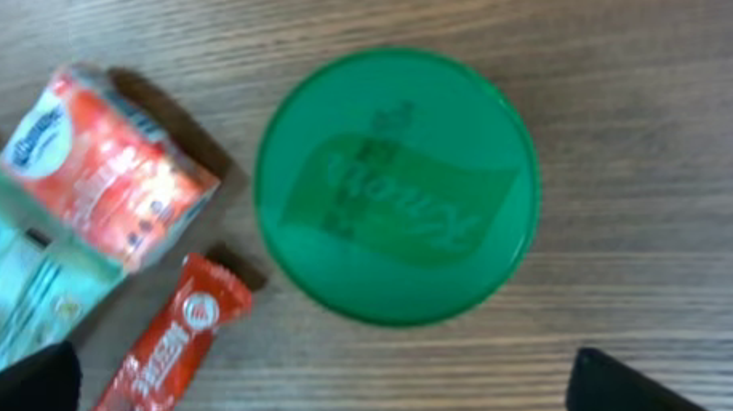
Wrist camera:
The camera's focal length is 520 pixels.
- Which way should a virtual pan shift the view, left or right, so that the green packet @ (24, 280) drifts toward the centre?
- Left.
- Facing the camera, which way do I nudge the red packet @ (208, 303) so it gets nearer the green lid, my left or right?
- Left.
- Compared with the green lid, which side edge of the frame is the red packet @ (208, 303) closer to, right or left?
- Left.
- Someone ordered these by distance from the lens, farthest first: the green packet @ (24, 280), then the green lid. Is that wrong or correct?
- Correct.
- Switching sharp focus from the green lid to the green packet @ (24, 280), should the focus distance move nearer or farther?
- Farther.
